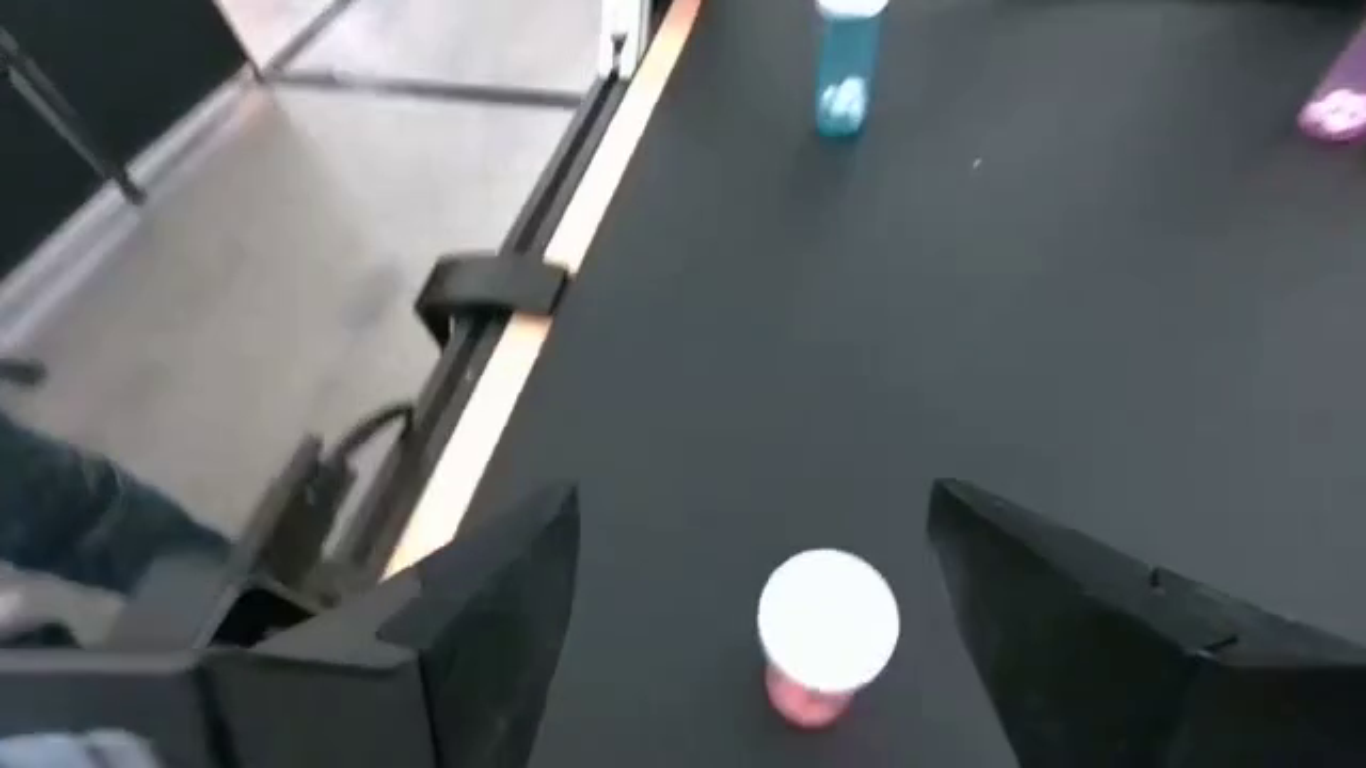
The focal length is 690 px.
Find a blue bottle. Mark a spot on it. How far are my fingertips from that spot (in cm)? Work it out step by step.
Where the fingertips would meet: at (753, 505), depth ≈ 10.9 cm
Blue bottle: at (848, 67), depth ≈ 28.8 cm
Forward = object depth - fingertip depth = 28.8 - 10.9 = 17.9 cm
Right of the fingertips ≈ 5.7 cm
Down from the fingertips ≈ -15.3 cm
Total distance = √(forward² + right² + down²) = √(17.9² + 5.7² + (-15.3)²) = 24.2 cm
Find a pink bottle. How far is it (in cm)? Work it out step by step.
Location: (827, 632)
Edges: (765, 582), (870, 682)
Apparent size = √((870 - 765)² + (682 - 582)²) = 145 px
Actual size ≈ 2.7 cm
Distance = focal length × actual size / apparent size = 690 × 2.7 / 145 = 12.8 cm
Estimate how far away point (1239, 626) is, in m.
0.061
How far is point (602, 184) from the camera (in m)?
0.309
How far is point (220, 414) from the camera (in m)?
1.289
